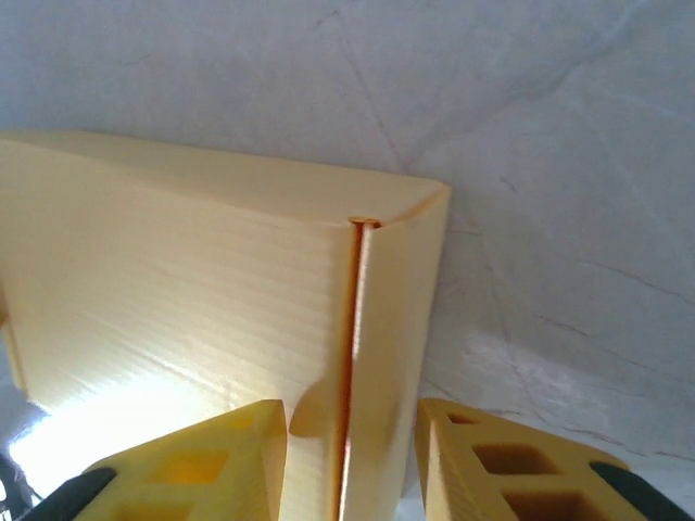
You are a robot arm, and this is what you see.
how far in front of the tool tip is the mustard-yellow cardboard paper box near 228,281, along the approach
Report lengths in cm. The mustard-yellow cardboard paper box near 228,281 is 1.5 centimetres ahead.
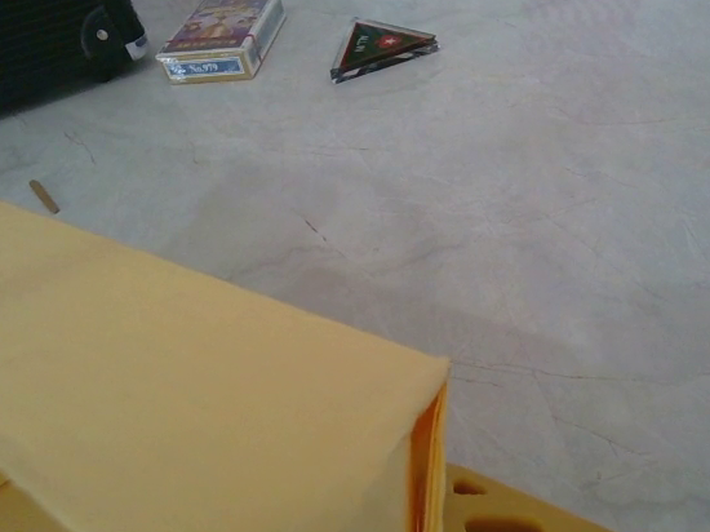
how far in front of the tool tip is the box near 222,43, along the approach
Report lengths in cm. The box near 222,43 is 28.7 centimetres ahead.
